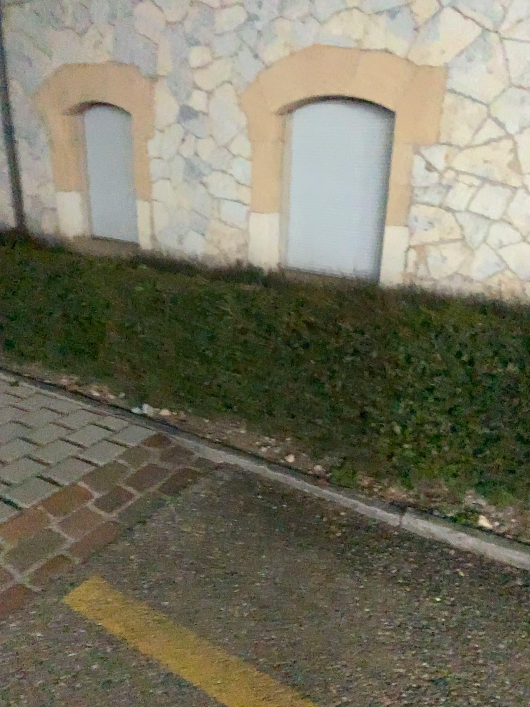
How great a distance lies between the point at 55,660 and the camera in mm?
1757

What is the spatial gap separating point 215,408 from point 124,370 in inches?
26.1

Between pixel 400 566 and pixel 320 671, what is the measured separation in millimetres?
542

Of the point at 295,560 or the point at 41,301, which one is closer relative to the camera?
the point at 295,560

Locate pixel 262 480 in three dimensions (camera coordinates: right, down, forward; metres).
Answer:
(-0.01, 0.61, 2.65)

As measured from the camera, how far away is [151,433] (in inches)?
120

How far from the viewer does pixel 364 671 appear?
1711 millimetres

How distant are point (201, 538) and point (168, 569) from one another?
0.20 metres

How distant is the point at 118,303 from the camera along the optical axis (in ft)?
10.4

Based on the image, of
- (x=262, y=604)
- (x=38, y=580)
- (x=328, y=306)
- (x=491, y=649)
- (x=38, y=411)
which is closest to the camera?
(x=491, y=649)

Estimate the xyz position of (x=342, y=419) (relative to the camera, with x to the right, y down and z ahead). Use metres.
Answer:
(0.34, 0.32, 2.53)

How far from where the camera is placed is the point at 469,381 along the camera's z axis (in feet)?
7.00

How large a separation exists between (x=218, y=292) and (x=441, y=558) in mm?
1513

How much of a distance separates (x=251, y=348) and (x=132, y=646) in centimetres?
132

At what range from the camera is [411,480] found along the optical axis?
239 cm

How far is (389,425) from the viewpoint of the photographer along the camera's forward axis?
2383mm

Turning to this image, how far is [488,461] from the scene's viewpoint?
2152 millimetres

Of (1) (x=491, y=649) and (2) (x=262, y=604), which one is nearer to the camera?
(1) (x=491, y=649)

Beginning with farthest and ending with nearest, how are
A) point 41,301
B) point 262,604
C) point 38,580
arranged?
point 41,301 → point 38,580 → point 262,604

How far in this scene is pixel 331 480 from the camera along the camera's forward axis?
262 centimetres

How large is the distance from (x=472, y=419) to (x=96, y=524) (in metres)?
1.53

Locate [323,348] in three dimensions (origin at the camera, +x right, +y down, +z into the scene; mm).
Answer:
(248, 9, 2455)

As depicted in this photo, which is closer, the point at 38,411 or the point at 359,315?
the point at 359,315
